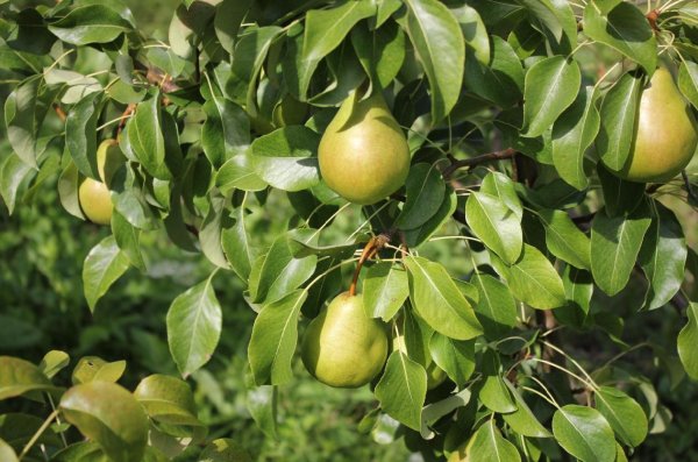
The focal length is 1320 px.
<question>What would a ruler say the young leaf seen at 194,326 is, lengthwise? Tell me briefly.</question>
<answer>Best guess, 0.087 m.</answer>
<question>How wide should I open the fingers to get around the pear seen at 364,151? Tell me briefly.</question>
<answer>About 0.062 m, judging by the image.</answer>
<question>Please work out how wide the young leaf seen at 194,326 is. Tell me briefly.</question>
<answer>About 0.045 m across.</answer>
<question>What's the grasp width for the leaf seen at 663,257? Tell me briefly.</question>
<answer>roughly 0.037 m</answer>
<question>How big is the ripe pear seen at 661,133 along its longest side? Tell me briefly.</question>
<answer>Roughly 0.079 m.</answer>
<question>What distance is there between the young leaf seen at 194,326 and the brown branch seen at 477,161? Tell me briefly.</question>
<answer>Roughly 0.272 m in a straight line.</answer>
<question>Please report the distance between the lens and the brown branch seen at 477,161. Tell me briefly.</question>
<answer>Roughly 1.051 m.</answer>
